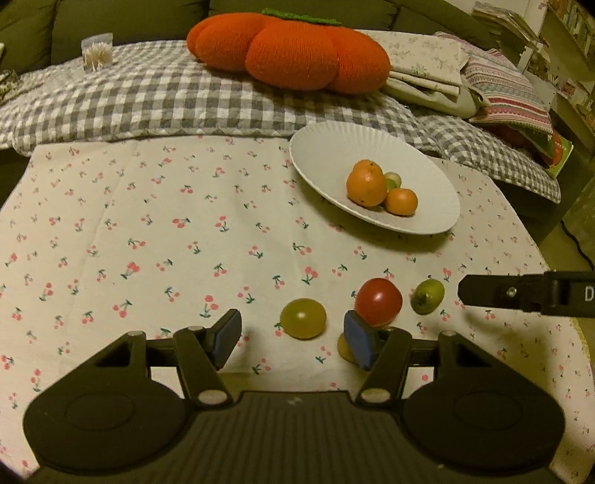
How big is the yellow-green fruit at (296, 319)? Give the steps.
Real span ≈ 3.3 cm
Edges: (279, 319), (326, 319)
Apparent span = 326 − 279 = 47 px
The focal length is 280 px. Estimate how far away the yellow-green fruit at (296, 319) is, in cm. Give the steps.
Distance = focal length × real span / apparent span = 280 × 3.3 / 47 = 19.7 cm
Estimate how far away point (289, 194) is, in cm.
29.2
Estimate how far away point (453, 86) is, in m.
0.468
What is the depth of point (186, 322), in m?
0.187
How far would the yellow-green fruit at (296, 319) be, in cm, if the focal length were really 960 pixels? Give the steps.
Distance = focal length × real span / apparent span = 960 × 3.3 / 47 = 67.4 cm
